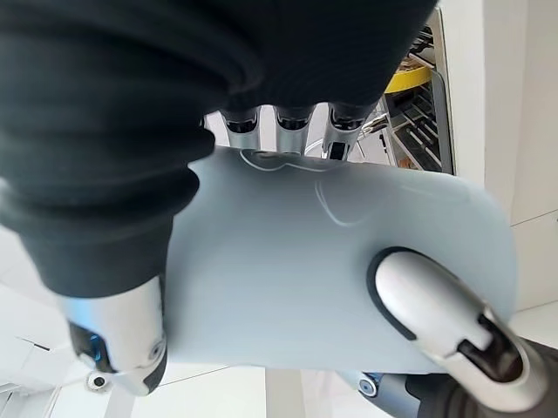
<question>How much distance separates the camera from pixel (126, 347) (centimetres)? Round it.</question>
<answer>8 centimetres</answer>
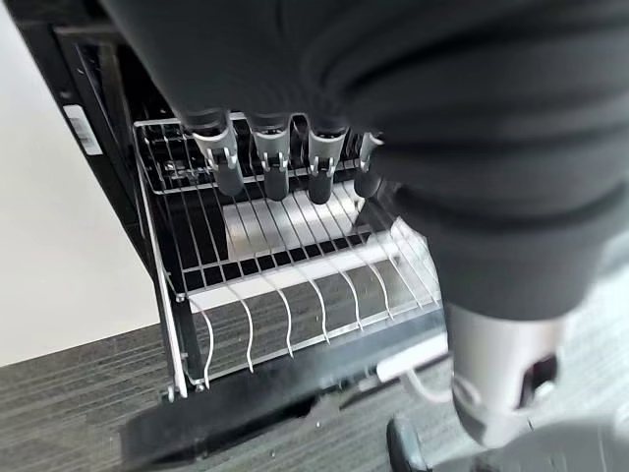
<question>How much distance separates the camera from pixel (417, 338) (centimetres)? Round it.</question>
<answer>26 centimetres</answer>
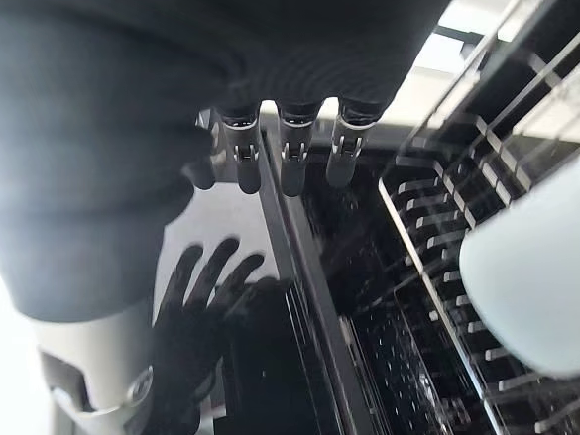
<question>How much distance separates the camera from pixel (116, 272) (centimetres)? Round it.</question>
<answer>7 centimetres</answer>
